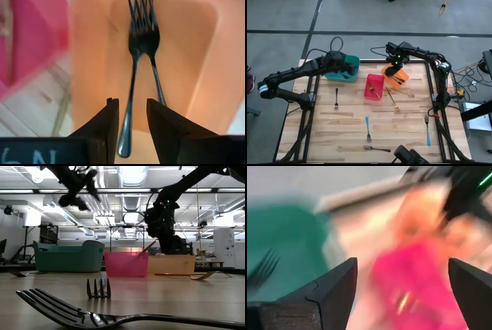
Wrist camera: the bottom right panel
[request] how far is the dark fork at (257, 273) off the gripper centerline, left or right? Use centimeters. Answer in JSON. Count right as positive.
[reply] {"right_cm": -21.8}
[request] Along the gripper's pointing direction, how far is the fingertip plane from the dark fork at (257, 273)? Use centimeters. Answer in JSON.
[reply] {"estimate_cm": 14.6}
